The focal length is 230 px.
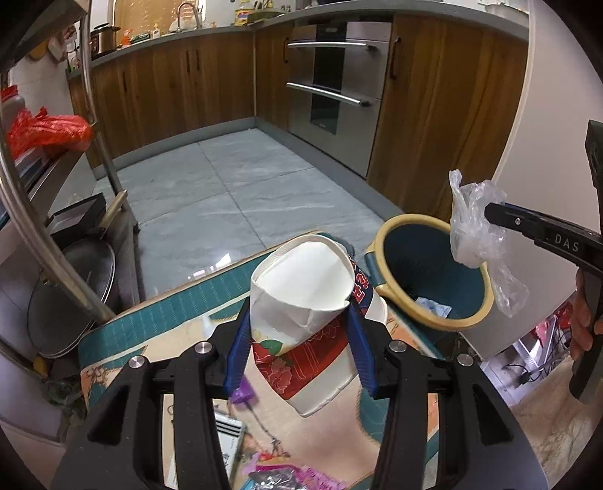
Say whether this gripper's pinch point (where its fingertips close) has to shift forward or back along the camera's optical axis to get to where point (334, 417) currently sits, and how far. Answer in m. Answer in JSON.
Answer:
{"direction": "forward", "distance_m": 0.091}

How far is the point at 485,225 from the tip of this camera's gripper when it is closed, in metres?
0.17

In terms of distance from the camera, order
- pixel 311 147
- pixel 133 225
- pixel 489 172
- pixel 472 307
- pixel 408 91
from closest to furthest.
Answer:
pixel 472 307, pixel 489 172, pixel 408 91, pixel 133 225, pixel 311 147

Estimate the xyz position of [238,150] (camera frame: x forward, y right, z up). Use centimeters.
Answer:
(123.5, -35.0, 56.4)

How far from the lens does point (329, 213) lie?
2.789 feet

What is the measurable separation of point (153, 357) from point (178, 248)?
515 mm

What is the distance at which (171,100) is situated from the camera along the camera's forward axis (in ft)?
3.45

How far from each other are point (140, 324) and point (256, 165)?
3.199ft

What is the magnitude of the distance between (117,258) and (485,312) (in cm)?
85.8

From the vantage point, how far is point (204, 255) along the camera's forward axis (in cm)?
68.7

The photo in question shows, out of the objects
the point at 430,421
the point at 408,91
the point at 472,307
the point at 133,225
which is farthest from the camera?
the point at 133,225

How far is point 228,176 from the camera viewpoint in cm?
102.5

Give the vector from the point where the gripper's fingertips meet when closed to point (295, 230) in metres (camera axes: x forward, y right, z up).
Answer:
(0.651, -0.010, 0.093)

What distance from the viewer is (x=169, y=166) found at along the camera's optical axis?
3.658ft

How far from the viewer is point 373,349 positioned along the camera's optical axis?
0.08 m

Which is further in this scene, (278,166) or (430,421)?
(278,166)

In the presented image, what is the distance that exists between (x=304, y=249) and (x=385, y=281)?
0.25m

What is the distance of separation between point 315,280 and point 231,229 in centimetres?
71.1

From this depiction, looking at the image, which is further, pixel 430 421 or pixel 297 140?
pixel 297 140

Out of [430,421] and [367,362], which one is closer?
[367,362]

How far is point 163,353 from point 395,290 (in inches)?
13.50

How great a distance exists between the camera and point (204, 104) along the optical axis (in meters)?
1.20

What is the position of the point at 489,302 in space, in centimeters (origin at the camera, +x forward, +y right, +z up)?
(29.1, 33.0, -9.5)

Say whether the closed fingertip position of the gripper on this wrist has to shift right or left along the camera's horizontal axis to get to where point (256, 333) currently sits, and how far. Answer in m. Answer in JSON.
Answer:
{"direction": "left", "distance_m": 0.019}

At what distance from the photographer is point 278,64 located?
0.96 meters

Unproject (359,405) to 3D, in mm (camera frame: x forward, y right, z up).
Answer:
(230, 75, -193)

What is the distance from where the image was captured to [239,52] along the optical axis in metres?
1.05
